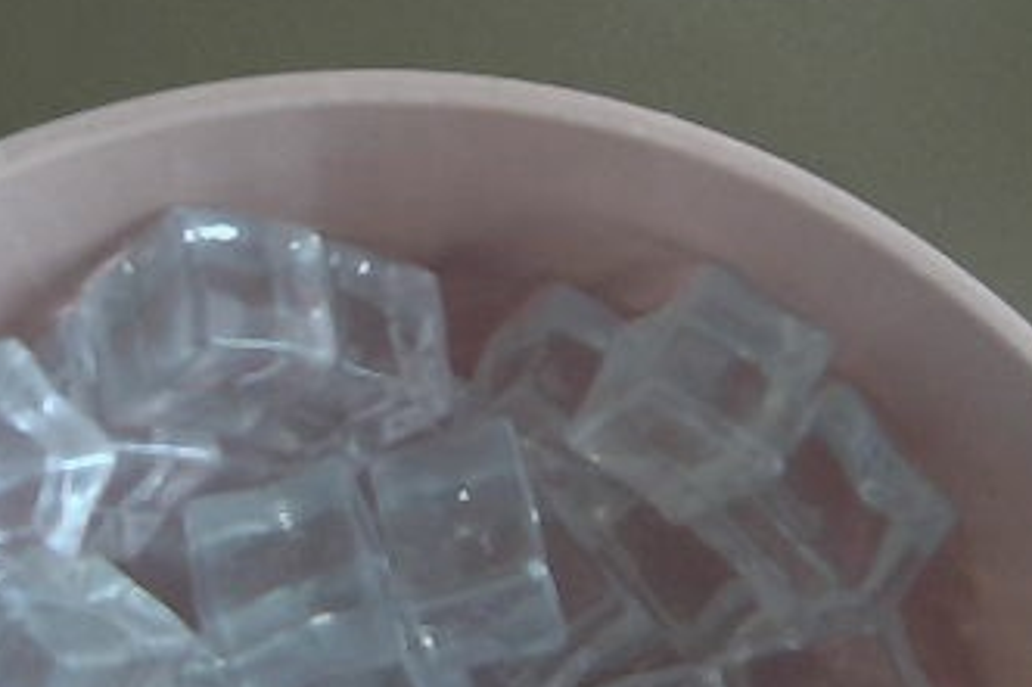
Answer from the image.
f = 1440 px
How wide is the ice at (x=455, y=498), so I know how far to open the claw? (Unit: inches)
Around 0.8 in across.

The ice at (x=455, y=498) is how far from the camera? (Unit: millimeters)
The depth is 190 mm.

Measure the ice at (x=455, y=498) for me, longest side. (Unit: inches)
It measures roughly 1.2 in.

